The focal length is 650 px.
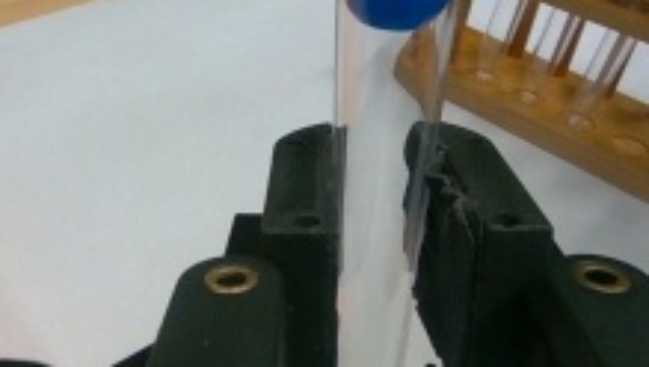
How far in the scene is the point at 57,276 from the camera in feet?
0.84

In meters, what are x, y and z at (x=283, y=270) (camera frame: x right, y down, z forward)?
(-0.005, 0.011, 0.078)

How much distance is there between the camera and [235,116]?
0.35 m

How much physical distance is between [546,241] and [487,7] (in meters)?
0.45

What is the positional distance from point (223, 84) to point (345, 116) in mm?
309

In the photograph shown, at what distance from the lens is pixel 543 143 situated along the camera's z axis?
0.35 metres

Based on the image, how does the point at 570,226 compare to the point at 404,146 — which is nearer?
the point at 404,146

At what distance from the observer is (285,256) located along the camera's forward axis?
77 mm

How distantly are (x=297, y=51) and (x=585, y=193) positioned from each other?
7.51 inches

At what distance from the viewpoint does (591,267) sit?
74 millimetres

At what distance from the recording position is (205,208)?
294 millimetres

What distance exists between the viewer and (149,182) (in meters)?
0.30

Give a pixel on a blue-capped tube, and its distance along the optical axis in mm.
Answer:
[386, 140], 73 mm

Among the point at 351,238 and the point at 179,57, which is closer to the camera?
the point at 351,238

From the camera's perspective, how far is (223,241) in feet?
0.92

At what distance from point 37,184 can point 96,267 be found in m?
0.06

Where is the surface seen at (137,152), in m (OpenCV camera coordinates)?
(-0.093, -0.016, 0.319)
